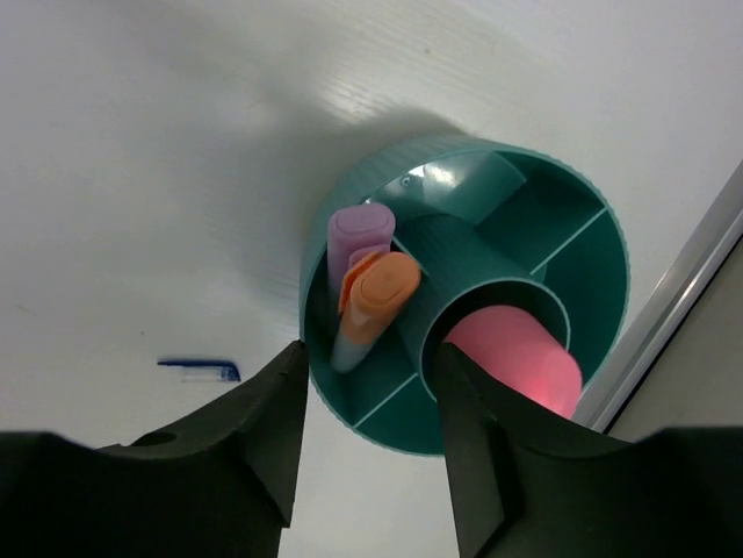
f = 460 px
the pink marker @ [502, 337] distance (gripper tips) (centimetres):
4.2
